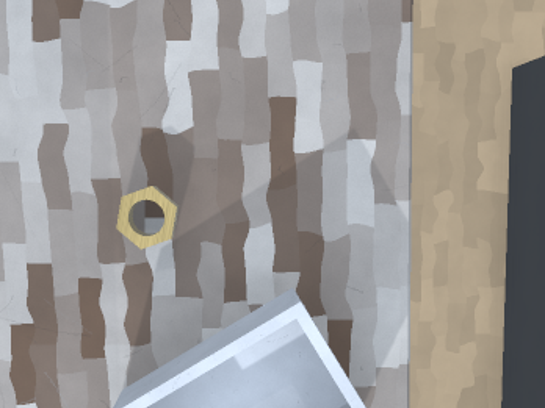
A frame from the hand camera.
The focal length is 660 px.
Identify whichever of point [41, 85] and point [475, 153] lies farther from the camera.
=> Point [475, 153]
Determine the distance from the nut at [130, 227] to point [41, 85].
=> Around 98 millimetres
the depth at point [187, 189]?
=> Around 395 millimetres
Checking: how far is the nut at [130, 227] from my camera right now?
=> Around 377 millimetres
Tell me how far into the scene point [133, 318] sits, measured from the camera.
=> Around 396 millimetres
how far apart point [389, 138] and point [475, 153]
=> Around 794 millimetres
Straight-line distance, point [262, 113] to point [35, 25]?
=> Around 139 millimetres
